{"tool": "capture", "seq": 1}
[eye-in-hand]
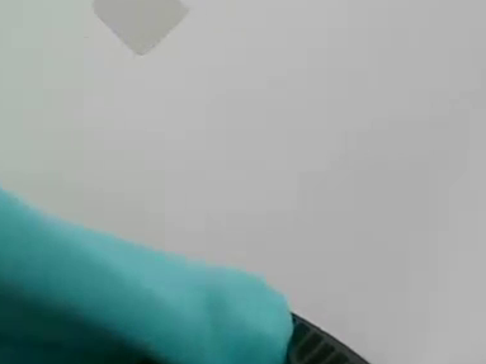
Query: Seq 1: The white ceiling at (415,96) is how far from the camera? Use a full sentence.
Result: The estimated depth of the white ceiling at (415,96) from the camera is 26.4 cm.
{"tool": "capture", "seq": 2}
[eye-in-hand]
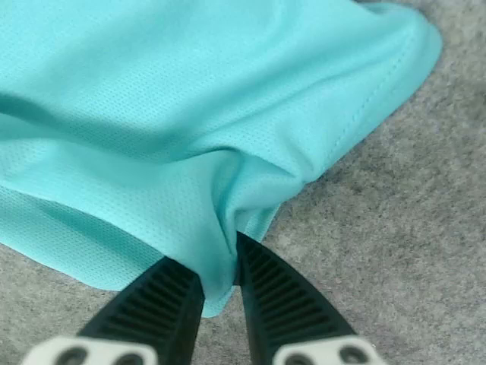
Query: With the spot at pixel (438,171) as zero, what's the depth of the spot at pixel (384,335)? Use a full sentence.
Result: Seen from the camera, the spot at pixel (384,335) lies further off than the spot at pixel (438,171) by about 4.1 cm.
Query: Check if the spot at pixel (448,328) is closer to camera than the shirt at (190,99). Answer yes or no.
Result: no
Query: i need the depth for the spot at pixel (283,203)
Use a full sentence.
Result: The distance from the camera to the spot at pixel (283,203) is 15.9 cm.
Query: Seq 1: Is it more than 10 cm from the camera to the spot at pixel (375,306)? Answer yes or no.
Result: yes
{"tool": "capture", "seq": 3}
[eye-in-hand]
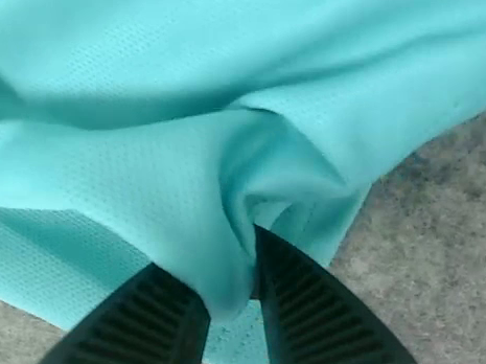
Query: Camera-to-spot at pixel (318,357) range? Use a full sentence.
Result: Seen from the camera, the spot at pixel (318,357) lies at a depth of 8.6 cm.
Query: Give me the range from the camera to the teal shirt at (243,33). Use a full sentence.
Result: The camera sees the teal shirt at (243,33) at a depth of 11.6 cm.
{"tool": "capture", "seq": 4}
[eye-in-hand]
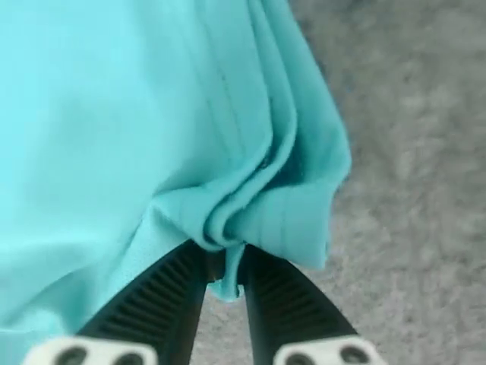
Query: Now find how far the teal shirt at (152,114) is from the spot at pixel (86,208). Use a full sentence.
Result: A straight line from the spot at pixel (86,208) to the teal shirt at (152,114) would be 4.7 cm long.
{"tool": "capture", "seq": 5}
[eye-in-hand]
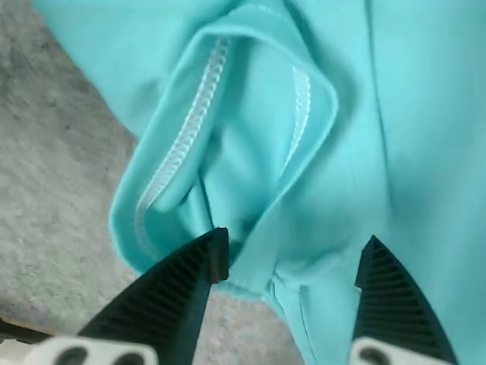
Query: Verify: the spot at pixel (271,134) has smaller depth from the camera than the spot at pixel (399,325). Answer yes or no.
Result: no
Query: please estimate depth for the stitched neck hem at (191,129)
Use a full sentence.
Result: The depth of the stitched neck hem at (191,129) is 12.2 cm.
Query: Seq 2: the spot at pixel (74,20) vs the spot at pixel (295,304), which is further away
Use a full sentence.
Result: Between the spot at pixel (74,20) and the spot at pixel (295,304), the more distant from the lens is the spot at pixel (74,20).
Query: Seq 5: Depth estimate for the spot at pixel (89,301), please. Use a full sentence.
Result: As far as I can tell, the spot at pixel (89,301) is 20.1 cm from the camera.
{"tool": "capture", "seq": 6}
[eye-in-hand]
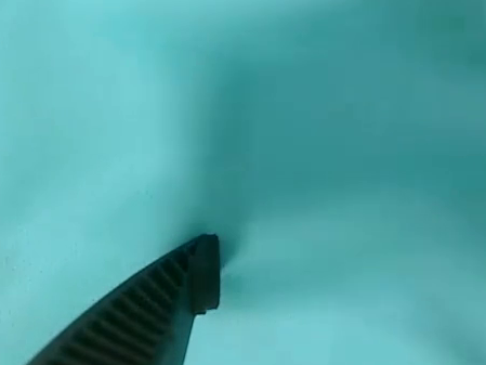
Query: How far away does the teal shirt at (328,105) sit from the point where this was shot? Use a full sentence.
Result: From where the picture was taken, the teal shirt at (328,105) is about 12.7 cm away.
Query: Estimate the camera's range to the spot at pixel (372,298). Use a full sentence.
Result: The estimated depth of the spot at pixel (372,298) from the camera is 13.4 cm.
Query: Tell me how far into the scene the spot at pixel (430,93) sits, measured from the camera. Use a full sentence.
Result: The estimated depth of the spot at pixel (430,93) from the camera is 12.3 cm.
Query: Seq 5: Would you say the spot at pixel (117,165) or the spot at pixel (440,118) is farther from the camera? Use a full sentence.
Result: Of the spot at pixel (117,165) and the spot at pixel (440,118), the one farther from the camera is the spot at pixel (117,165).
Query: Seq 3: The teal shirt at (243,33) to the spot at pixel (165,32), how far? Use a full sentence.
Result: The actual distance between the teal shirt at (243,33) and the spot at pixel (165,32) is close to 2.0 cm.
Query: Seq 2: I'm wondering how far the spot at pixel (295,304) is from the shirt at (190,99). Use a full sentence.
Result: Going straight from the shirt at (190,99) to the spot at pixel (295,304) covers 8.0 cm.
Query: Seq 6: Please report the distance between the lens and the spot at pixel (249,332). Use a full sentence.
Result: Seen from the camera, the spot at pixel (249,332) lies at a depth of 14.1 cm.
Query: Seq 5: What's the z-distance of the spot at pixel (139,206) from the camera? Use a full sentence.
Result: The depth at the spot at pixel (139,206) is 13.3 cm.
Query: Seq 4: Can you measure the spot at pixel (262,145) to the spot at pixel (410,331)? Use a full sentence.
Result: The vector from the spot at pixel (262,145) to the spot at pixel (410,331) has a length of 11.7 cm.
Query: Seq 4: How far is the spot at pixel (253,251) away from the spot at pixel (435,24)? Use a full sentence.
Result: The Euclidean distance from the spot at pixel (253,251) to the spot at pixel (435,24) measures 9.0 cm.
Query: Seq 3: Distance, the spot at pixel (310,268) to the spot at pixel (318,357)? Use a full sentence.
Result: The distance from the spot at pixel (310,268) to the spot at pixel (318,357) is 2.7 cm.
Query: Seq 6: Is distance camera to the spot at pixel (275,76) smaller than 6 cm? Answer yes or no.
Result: no
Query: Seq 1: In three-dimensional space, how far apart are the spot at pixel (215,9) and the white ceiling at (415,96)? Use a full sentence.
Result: The spot at pixel (215,9) and the white ceiling at (415,96) are 10.2 cm apart.
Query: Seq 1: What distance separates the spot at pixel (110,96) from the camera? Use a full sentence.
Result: The spot at pixel (110,96) is at a depth of 27.9 cm.
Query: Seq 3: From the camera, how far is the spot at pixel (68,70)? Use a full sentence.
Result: Looking through the camera, the spot at pixel (68,70) is about 12.9 cm away.
